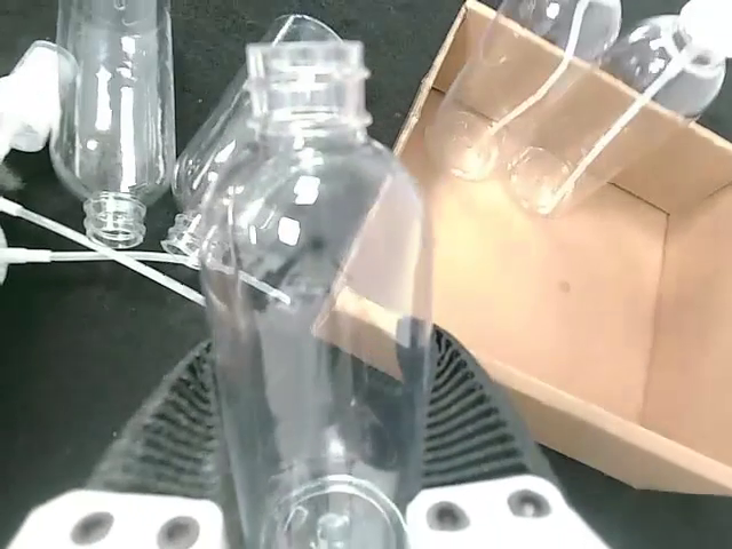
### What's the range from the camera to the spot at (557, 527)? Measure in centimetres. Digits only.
8.7

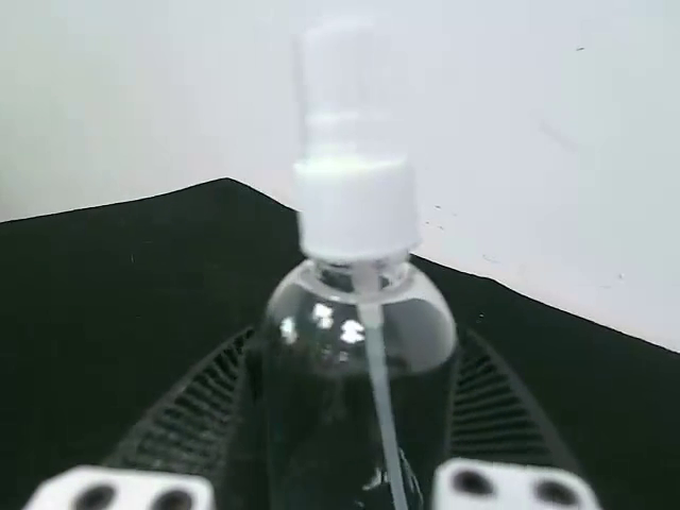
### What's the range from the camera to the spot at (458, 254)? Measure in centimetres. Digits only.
35.0

